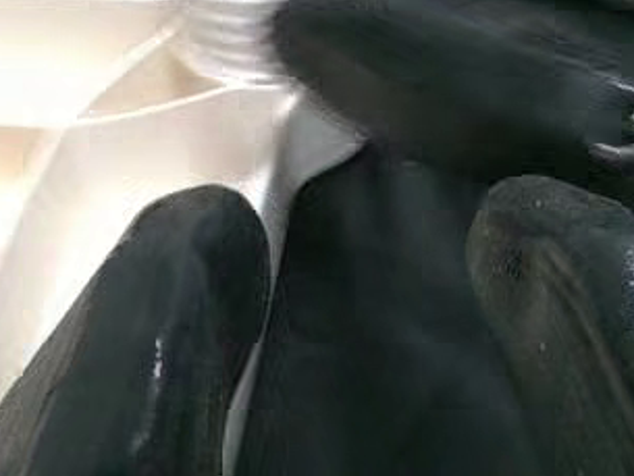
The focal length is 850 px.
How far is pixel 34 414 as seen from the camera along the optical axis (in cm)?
6.3

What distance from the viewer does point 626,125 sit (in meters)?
0.115

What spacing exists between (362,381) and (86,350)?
0.137 m

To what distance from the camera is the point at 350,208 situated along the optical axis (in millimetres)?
225

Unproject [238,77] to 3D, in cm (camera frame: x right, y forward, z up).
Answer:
(-1.7, 18.3, 3.5)

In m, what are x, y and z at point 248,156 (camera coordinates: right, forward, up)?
(-0.016, 0.193, 0.019)

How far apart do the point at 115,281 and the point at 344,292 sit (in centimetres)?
13.9

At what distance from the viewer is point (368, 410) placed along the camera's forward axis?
0.194 metres

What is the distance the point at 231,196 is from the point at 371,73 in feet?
0.164

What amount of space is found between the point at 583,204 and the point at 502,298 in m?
0.014

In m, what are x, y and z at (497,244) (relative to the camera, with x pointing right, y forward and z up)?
(0.019, 0.091, -0.001)

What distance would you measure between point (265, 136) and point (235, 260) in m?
0.109

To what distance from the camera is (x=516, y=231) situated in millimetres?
86

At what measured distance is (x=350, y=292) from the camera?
210mm

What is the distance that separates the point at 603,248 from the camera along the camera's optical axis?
0.073 m

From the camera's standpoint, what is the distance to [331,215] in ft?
0.733

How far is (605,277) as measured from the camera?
0.070m
